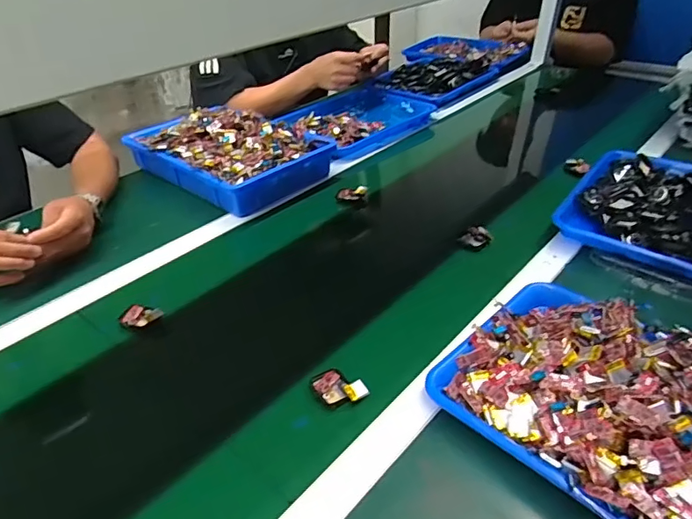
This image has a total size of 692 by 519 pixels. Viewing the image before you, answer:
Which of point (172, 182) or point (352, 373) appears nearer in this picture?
point (352, 373)

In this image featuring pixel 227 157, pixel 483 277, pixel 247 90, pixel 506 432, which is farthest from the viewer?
pixel 247 90

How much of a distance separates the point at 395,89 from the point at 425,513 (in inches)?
42.54

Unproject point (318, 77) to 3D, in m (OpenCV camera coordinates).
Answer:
(-0.065, -0.415, 1.147)

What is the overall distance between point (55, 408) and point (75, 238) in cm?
36.8

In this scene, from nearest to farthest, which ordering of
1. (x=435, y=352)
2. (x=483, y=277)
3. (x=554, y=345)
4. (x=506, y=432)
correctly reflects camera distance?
(x=506, y=432) → (x=554, y=345) → (x=435, y=352) → (x=483, y=277)

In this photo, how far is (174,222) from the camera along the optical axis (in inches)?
32.22

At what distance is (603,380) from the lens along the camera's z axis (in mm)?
466

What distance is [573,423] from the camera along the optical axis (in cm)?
42.6

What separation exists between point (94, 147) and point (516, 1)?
55.67 inches

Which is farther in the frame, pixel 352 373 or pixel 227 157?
pixel 227 157

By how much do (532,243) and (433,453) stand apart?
15.50 inches

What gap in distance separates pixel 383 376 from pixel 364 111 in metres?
0.853

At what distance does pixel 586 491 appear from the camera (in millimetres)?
389

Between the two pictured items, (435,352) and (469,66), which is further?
(469,66)

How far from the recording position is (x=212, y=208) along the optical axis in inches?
32.91

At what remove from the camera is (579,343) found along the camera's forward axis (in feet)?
1.644

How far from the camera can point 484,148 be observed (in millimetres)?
2036

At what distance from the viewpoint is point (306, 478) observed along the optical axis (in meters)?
0.455

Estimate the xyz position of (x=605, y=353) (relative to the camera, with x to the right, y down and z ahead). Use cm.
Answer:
(24.8, 9.0, 47.7)

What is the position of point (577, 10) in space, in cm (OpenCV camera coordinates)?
(75.0, -80.6, 167.8)

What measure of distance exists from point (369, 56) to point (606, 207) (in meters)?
0.649

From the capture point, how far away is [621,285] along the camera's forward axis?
2.236 ft
